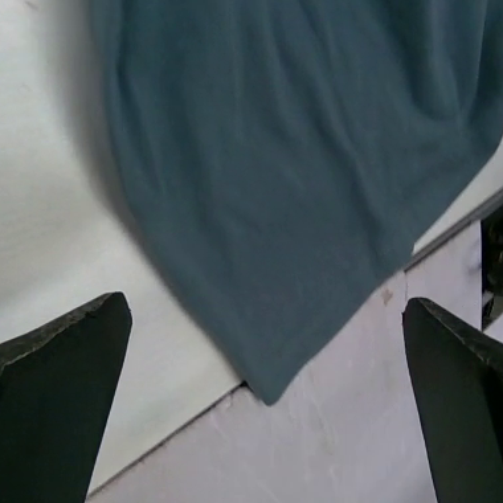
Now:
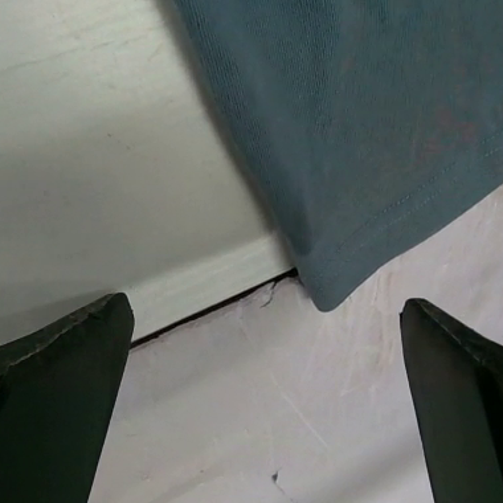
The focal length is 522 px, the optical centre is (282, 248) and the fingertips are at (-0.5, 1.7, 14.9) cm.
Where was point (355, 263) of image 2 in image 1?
[283, 368]
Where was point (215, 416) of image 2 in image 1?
out of view
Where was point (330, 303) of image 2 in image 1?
[274, 397]
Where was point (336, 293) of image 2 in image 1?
[277, 388]
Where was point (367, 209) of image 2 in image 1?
[282, 332]
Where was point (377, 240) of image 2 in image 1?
[294, 350]
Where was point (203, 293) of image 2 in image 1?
[185, 409]
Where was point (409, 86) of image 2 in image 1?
[285, 256]
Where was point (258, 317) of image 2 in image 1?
[226, 419]
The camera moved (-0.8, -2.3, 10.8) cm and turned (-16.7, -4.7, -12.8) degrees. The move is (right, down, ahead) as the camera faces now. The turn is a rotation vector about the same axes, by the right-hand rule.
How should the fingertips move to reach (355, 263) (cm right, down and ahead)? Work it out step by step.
Match in image 1: (283, 368)
Lens distortion: small
Without the rotation = (283, 368) rotated by (16.7, 4.7, 12.8) degrees = (316, 217)
Disparity in y = 217 - 263 = -46 px
Pixels from centre = 217 - 248 = -31 px
Depth = (focal length * move down - pixels from centre * move ahead) / disparity = (522 * (-2.3) - (-31) * 10.8) / (-46) = (-1200.6 - (-334.8)) / (-46) = -865.8 / (-46) = 18.8 cm
Right of the camera = (x - centre x) * depth / focal length = (355 - 282) * 18.8 / 522 = 2.6 cm
Down from the camera = (y - centre y) * depth / focal length = (263 - 248) * 18.8 / 522 = 0.5 cm
From the fingertips = (right, down, depth) - fingertips = (2.6, 0.5, 18.8) - (-0.5, 1.7, 14.9) = (3.1, -1.2, 3.9) cm
Between the fingers? no
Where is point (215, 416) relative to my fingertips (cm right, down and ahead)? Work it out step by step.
Match in image 1: out of view, so can't triangulate
Depth by eye: about 21.8 cm
Right of the camera = (x - centre x) * depth / focal length = (215 - 282) * 21.8 / 522 = -2.8 cm
Down from the camera = (y - centre y) * depth / focal length = (416 - 248) * 21.8 / 522 = 7.0 cm
From the fingertips = (right, down, depth) - fingertips = (-2.8, 7.0, 21.8) - (-0.5, 1.7, 14.9) = (-2.3, 5.3, 6.9) cm
Between the fingers? no
